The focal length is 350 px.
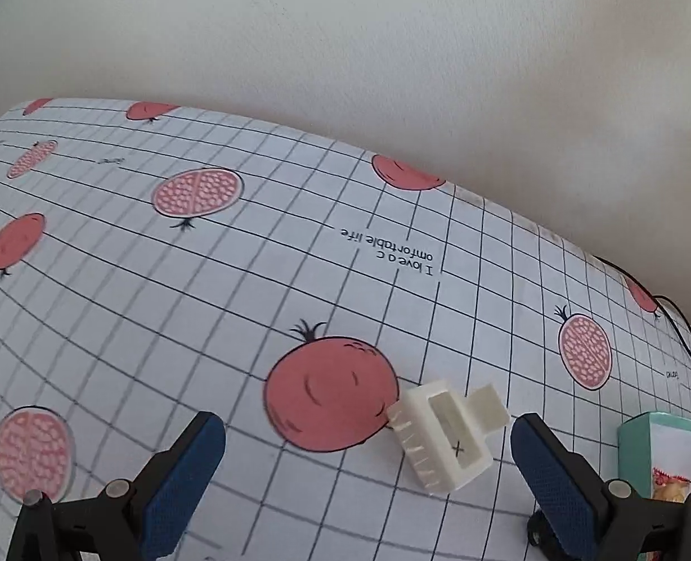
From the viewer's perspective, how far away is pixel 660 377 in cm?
21.6

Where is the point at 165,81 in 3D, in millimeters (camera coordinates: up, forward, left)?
(278, 369, 248)

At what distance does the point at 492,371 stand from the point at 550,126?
0.858 ft

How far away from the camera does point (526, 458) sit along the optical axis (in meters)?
0.085

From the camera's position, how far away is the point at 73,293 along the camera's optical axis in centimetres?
17.5

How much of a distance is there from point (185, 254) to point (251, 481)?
143 mm

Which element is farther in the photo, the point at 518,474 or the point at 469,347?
the point at 469,347

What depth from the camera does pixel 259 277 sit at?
0.674ft

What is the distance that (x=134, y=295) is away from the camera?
0.599 feet

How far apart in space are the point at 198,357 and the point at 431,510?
0.145 metres

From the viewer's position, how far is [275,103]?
1.198 ft

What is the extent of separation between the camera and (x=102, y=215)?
8.49 inches

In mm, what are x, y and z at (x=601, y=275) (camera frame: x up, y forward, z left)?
(12, 272, -249)

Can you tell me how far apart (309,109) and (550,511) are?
1.325 feet

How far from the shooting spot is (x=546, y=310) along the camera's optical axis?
232 mm

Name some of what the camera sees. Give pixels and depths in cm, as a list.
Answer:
- teal box (642,426): 15.5 cm

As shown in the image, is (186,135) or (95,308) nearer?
(95,308)

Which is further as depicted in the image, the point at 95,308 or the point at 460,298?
the point at 460,298
